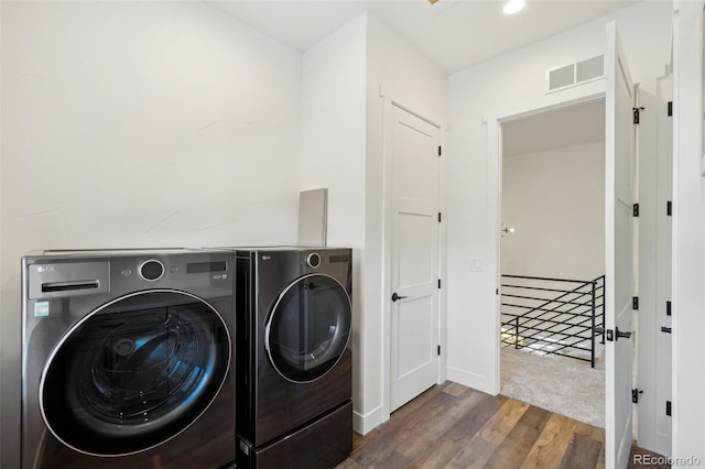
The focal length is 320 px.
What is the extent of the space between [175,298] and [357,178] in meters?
1.36

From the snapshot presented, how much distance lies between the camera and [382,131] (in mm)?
2305

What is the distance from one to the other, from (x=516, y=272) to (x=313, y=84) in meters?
5.29

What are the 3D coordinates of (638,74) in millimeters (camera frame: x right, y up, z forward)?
(1891, 1060, 2107)

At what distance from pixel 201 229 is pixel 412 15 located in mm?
2060

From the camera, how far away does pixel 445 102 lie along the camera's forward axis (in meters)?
3.00

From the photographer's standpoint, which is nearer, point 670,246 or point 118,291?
point 118,291

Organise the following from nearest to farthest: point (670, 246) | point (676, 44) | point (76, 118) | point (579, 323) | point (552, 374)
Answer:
point (676, 44)
point (76, 118)
point (670, 246)
point (552, 374)
point (579, 323)

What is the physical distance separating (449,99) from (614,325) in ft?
7.60

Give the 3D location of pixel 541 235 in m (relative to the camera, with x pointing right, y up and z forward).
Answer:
(3.42, -0.01, 5.76)

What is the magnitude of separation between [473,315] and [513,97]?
1.88m

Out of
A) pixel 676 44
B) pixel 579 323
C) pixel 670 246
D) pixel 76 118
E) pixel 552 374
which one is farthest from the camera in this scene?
pixel 579 323

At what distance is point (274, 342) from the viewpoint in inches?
62.2

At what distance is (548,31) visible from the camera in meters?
2.40

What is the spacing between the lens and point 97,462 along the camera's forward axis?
3.61ft

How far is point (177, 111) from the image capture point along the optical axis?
77.3 inches

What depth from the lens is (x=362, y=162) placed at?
86.0 inches

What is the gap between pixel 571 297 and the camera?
17.4ft

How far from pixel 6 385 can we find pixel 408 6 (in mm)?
2996

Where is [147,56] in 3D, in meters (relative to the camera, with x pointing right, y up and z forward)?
(-1.19, 1.03, 1.84)

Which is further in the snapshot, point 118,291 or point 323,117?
point 323,117

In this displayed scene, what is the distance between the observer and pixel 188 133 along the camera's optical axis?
2010 millimetres

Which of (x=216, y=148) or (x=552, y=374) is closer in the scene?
(x=216, y=148)
